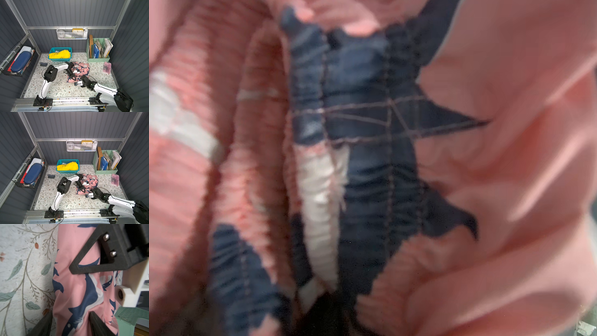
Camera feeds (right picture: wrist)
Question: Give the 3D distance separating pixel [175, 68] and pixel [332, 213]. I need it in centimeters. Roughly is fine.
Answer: About 5 cm, straight-line.

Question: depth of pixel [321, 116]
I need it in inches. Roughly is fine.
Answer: Around 3 in.

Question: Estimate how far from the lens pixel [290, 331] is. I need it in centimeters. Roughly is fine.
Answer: About 7 cm from the camera.

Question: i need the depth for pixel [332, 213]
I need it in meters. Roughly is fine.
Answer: The camera is 0.07 m from pixel [332, 213].

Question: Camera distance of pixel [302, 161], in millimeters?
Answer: 66 mm from the camera.

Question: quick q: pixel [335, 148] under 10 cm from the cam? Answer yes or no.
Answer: yes

